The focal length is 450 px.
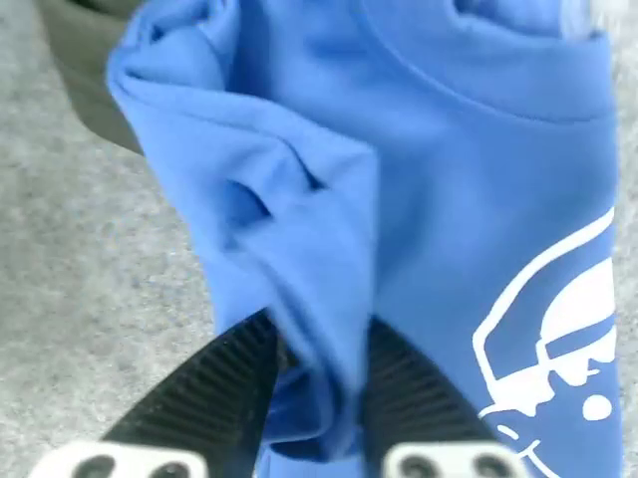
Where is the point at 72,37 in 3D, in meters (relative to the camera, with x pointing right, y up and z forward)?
(-0.066, 0.052, 0.116)

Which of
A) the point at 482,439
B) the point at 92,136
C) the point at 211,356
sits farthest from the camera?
the point at 92,136

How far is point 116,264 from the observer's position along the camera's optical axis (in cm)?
15.3

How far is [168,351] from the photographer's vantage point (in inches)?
6.57

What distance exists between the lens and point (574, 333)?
0.475 feet

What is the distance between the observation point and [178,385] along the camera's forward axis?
0.093 meters

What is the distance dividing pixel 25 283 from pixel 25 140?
0.050 metres

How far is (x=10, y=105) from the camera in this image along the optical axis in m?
0.132

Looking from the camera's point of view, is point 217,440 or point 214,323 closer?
point 217,440

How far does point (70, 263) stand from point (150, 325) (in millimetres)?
34

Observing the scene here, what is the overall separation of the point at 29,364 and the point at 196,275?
0.076 metres

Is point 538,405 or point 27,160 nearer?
point 27,160

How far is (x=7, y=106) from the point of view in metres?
0.132

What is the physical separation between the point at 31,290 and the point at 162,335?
0.046 meters

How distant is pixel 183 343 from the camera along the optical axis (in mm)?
166

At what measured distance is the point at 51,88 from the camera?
0.427 ft

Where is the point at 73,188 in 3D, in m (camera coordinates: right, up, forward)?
(-0.080, 0.016, 0.142)

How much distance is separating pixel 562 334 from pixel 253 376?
102 mm

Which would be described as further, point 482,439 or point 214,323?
point 214,323

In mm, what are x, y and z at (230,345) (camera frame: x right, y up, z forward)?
(-24, -25, 108)

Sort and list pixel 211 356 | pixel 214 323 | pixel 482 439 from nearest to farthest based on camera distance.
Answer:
pixel 482 439 → pixel 211 356 → pixel 214 323

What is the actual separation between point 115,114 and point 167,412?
0.086 metres

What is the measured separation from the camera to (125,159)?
0.139 metres
